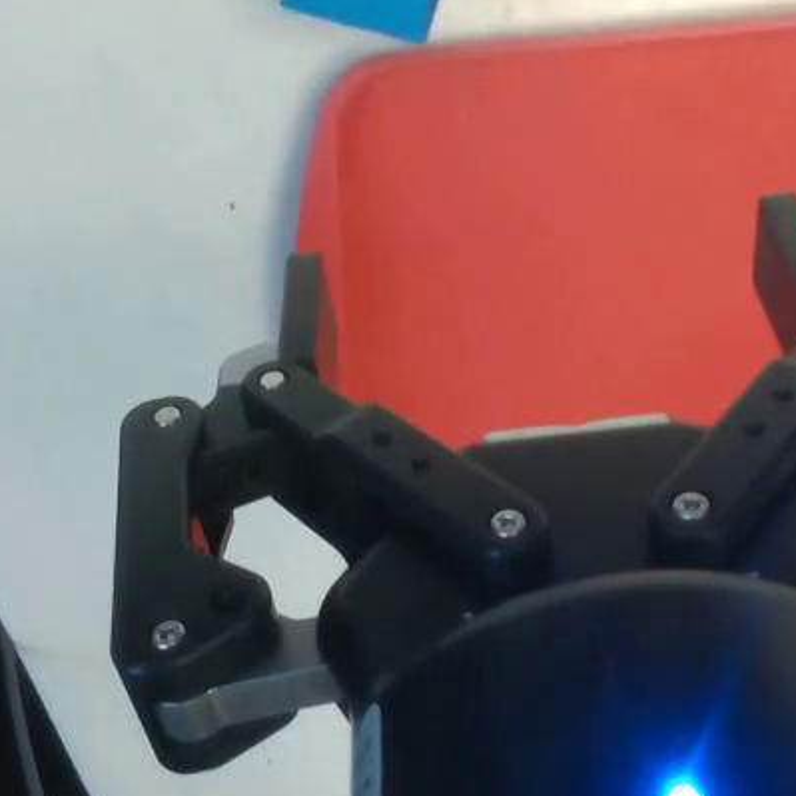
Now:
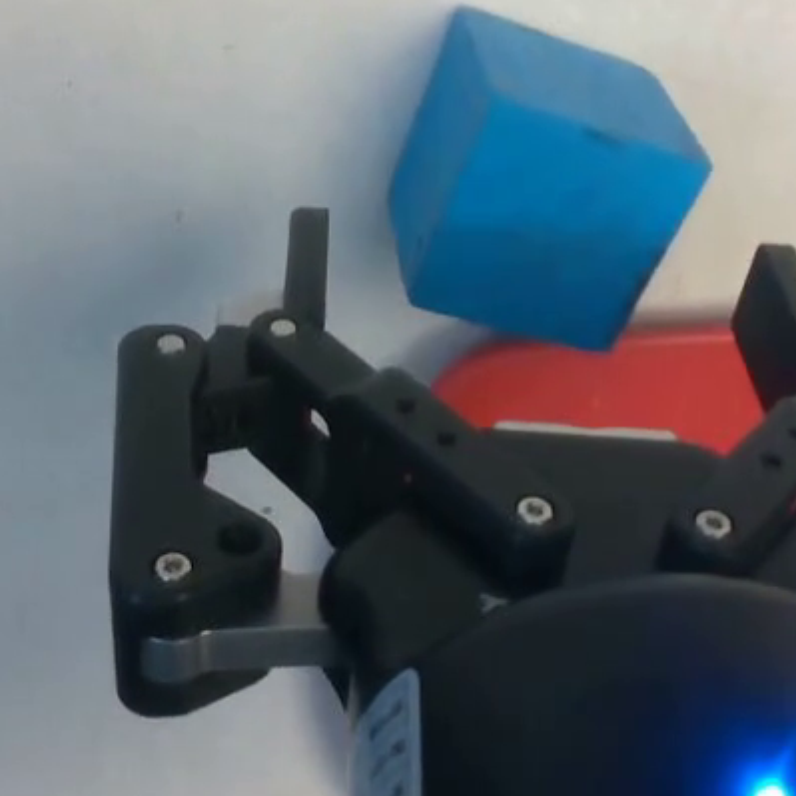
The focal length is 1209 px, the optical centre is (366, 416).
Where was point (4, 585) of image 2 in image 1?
[49, 269]
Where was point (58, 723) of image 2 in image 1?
[99, 387]
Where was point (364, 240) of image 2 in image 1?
out of view
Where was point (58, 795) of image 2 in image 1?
[105, 449]
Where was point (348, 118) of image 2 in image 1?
out of view
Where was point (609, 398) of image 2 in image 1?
[472, 107]
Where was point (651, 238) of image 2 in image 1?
out of view
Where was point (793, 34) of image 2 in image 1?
out of view
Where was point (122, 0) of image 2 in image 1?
out of view
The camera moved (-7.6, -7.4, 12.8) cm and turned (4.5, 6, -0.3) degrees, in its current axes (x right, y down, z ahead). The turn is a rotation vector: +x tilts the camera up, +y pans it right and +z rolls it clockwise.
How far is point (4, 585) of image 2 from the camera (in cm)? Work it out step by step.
Match in image 1: (49, 269)
Lens distortion: small
Corrected for the turn = (49, 269) rotated by (-4.5, -6, 0.3) degrees = (-88, 359)
Shift in y = 359 - 585 = -226 px
Pixels from centre = 359 - 416 = -57 px
Depth = (focal length · move down - pixels from centre · move ahead) / shift = (1209 · (-7.4) - (-57) · 12.8) / (-226) = (-8946.6 - (-729.6)) / (-226) = -8217 / (-226) = 36.4 cm
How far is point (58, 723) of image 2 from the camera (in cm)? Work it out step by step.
Match in image 1: (99, 387)
Lens distortion: small
Corrected for the turn = (99, 387) rotated by (-4.5, -6, 0.3) degrees = (-38, 481)
Shift in y = 481 - 723 = -242 px
Pixels from centre = 481 - 416 = 65 px
Depth = (focal length · move down - pixels from centre · move ahead) / shift = (1209 · (-7.4) - 65 · 12.8) / (-242) = (-8946.6 - 832) / (-242) = -9778.6 / (-242) = 40.4 cm
